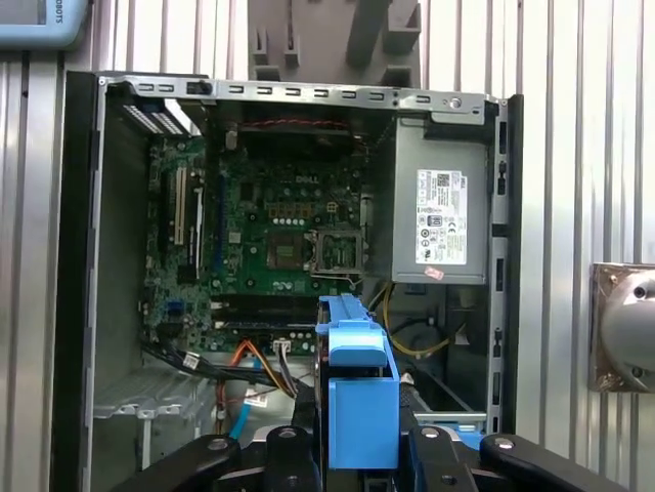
camera-nearest of the blue carrier @ column 358, row 396 and the point at column 191, row 244 = blue carrier @ column 358, row 396
distance camera to the grey power supply @ column 440, row 214 (millimeters) = 335
the green motherboard @ column 276, row 226 depth (millimeters) = 467
distance from the blue carrier @ column 358, row 396 to the green motherboard @ column 276, row 226 (millimeters) = 361
direct distance the grey power supply @ column 440, row 214–the point at column 415, row 301 (millimeters) = 175
the point at column 359, row 282 depth from viewpoint (millimeters) = 471
closer: the point at column 452, row 248 or the point at column 415, row 301 = point at column 452, row 248
camera range to the point at column 184, row 219 (millimeters) = 451
